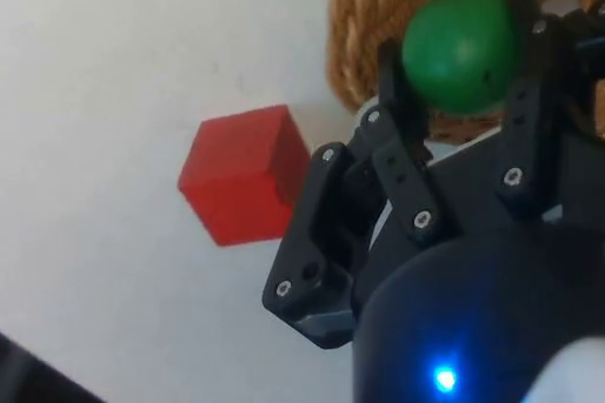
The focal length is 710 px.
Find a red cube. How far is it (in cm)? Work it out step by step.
Location: (247, 162)
Endpoints: (232, 116), (258, 240)
Apparent size = √((258 − 232)² + (240 − 116)²) = 127 px
Actual size ≈ 6.6 cm
Depth = focal length × actual size / apparent size = 710 × 6.6 / 127 = 36.9 cm
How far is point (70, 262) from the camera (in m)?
0.472
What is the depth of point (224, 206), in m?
0.353
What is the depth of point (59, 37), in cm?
35.8
